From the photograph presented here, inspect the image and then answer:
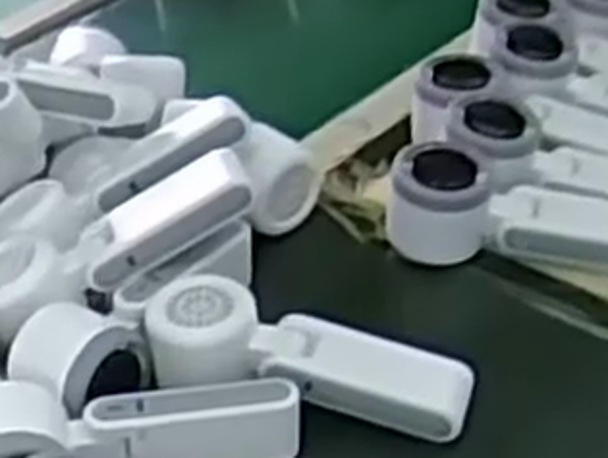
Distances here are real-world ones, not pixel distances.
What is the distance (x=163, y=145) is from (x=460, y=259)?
18.4 cm

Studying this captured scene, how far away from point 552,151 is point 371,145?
12.8 centimetres

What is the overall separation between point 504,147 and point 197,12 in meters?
0.46

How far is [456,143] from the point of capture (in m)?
0.79

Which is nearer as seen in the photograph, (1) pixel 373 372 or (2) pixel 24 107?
(1) pixel 373 372

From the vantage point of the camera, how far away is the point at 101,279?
28.25 inches

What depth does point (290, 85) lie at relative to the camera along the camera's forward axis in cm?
121.4

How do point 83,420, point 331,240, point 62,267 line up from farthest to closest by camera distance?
point 331,240 > point 62,267 > point 83,420

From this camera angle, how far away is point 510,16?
92.3 cm

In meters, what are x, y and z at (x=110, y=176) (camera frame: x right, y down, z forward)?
(-0.112, -0.030, 0.778)

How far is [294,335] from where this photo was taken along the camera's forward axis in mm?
695

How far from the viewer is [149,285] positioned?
715 millimetres

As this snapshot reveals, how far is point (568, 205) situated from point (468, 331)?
91 mm

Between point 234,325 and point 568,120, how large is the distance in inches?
11.16

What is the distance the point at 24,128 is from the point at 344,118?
0.791 feet

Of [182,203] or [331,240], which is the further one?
[331,240]

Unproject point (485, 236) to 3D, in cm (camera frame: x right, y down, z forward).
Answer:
(10.2, 0.5, 77.6)

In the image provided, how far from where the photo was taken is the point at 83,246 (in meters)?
0.72

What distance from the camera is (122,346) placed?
2.222 feet

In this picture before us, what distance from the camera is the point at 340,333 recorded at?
697 mm

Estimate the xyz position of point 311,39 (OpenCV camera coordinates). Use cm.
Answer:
(0.6, -16.7, 120.6)

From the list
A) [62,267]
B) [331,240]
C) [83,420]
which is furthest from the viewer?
[331,240]

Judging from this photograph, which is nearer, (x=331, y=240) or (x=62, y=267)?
(x=62, y=267)
